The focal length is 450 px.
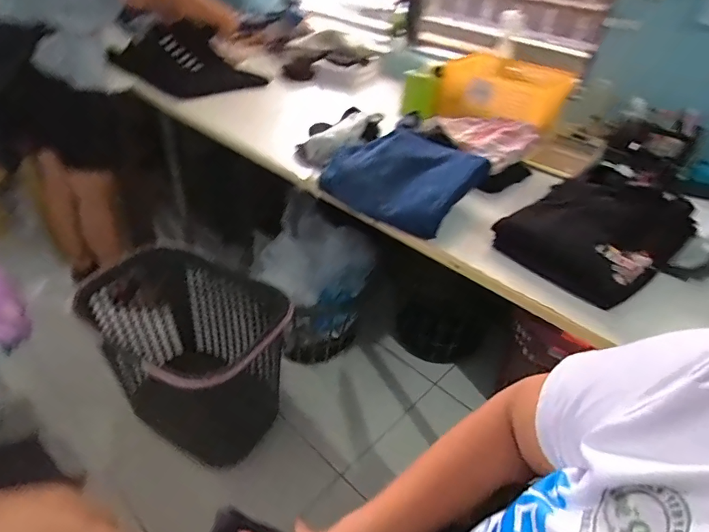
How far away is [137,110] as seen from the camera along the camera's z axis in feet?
3.875

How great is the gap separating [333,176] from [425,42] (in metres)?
0.854

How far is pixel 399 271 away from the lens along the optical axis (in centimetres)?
125.9

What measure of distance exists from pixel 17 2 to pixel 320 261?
36.20 inches

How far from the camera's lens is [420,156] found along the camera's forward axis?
2.676 ft

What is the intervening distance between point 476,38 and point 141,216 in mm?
1193

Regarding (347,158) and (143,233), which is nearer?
(347,158)

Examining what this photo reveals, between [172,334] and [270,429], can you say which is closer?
[270,429]

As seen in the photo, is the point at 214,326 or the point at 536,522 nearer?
the point at 536,522

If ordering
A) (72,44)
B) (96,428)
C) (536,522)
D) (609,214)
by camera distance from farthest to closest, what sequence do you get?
(96,428)
(72,44)
(609,214)
(536,522)

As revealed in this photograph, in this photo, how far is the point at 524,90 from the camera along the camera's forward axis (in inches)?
37.41

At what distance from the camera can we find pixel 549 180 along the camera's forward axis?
91.2 cm

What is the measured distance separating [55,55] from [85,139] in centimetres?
26.1

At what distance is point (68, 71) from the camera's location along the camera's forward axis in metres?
1.062

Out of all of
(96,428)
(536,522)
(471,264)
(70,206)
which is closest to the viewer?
(536,522)

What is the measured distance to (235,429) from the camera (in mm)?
1088

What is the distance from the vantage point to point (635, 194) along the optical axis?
28.55 inches

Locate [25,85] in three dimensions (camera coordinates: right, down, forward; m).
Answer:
(-0.867, -0.476, 1.151)

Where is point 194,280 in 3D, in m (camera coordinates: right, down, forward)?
(-0.422, 0.039, 1.166)

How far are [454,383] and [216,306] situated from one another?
717mm

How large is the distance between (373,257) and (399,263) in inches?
2.98

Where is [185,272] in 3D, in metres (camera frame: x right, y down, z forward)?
(-0.445, 0.018, 1.161)

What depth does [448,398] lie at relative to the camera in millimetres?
1278
